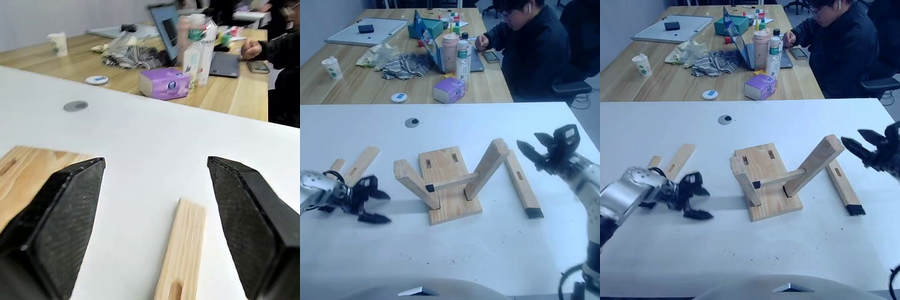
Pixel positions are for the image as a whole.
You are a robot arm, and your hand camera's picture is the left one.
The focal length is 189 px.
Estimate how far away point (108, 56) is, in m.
0.821
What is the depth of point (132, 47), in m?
0.823
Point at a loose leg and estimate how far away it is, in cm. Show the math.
Location: (182, 250)
Edges: (166, 249), (202, 253)
Apparent span = sqrt((202 - 166)**2 + (253 - 249)**2) = 36 px
Actual span ~ 3.8 cm
Depth = focal length * actual span / apparent span = 189 * 3.8 / 36 = 19.9 cm
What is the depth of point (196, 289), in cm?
17.6
